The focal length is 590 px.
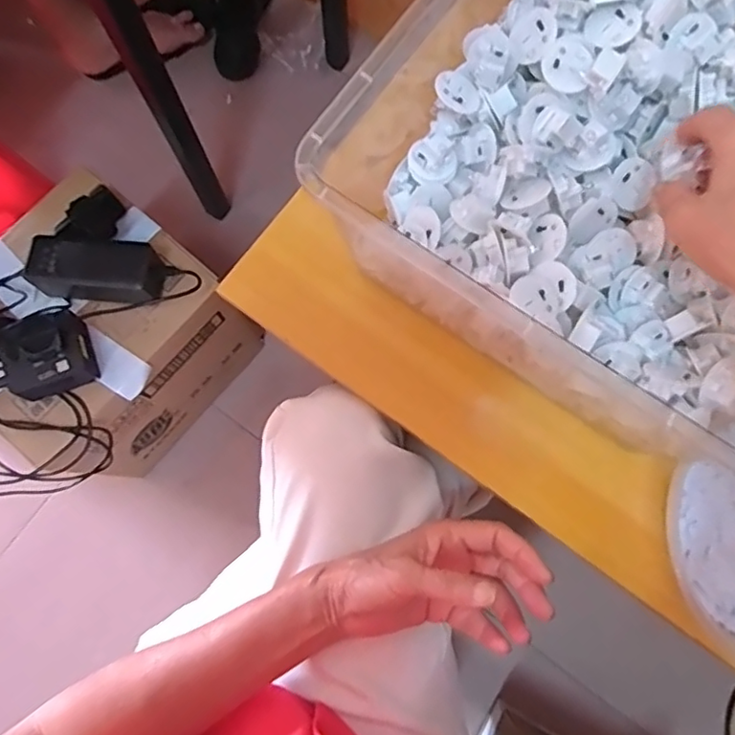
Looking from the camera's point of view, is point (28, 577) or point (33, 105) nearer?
point (28, 577)

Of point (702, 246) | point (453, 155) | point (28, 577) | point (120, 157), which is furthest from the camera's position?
point (120, 157)

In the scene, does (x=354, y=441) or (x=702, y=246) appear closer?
(x=702, y=246)

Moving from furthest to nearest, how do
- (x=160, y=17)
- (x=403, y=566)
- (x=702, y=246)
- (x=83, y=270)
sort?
(x=160, y=17), (x=83, y=270), (x=403, y=566), (x=702, y=246)

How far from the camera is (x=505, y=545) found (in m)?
0.372

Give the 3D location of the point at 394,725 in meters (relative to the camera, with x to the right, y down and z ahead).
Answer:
(0.019, 0.245, 0.401)

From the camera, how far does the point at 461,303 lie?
14.92 inches

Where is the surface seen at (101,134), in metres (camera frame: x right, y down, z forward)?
(-0.526, -0.461, 1.160)

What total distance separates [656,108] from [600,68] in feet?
0.174

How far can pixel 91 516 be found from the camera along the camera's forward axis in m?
0.933

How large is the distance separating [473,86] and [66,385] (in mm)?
503

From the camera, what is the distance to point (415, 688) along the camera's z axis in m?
0.408

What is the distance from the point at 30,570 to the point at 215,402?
37.9 centimetres

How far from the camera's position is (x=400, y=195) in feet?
1.318

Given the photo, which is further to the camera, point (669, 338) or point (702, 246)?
point (669, 338)

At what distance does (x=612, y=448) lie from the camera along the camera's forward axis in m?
0.421

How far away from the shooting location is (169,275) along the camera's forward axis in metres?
0.660

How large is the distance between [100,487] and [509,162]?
83.0 centimetres

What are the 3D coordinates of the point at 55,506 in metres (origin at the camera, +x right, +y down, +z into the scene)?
(-0.490, 0.218, 0.919)

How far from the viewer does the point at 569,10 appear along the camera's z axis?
363mm

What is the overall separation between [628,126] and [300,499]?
33.4cm

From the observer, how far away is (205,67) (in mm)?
1075

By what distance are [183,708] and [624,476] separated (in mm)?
328
